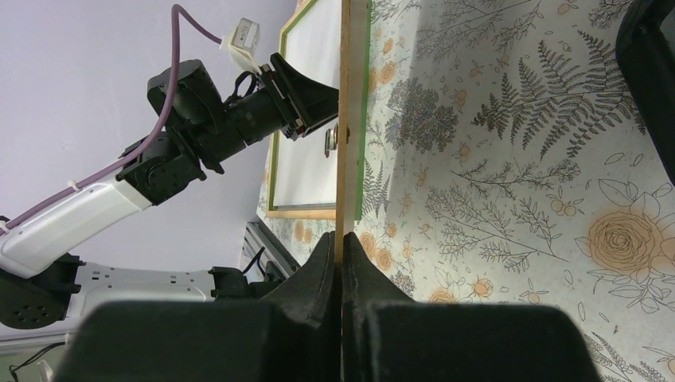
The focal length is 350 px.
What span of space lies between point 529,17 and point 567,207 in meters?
0.170

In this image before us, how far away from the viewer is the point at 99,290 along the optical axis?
0.473 m

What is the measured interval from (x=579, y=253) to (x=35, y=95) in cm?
88.6

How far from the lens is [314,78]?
655mm

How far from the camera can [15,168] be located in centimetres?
66.4

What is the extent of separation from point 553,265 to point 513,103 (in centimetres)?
14.2

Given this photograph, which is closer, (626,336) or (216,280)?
(626,336)

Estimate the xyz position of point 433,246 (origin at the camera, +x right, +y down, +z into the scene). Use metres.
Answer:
(0.100, 0.055, 0.370)

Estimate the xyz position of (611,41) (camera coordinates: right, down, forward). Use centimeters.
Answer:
(19.4, -11.0, 24.4)

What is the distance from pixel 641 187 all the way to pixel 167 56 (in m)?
0.819

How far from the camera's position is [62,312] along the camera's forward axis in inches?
17.38

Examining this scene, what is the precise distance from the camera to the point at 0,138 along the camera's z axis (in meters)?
0.642

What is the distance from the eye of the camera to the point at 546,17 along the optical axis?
28.6 centimetres

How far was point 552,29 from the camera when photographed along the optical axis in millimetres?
281

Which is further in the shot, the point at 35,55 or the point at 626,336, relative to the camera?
the point at 35,55

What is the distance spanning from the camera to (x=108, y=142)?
2.382 feet

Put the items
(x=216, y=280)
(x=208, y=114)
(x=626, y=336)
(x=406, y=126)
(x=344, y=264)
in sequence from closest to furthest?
(x=344, y=264) < (x=626, y=336) < (x=208, y=114) < (x=406, y=126) < (x=216, y=280)

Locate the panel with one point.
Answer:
[342,119]
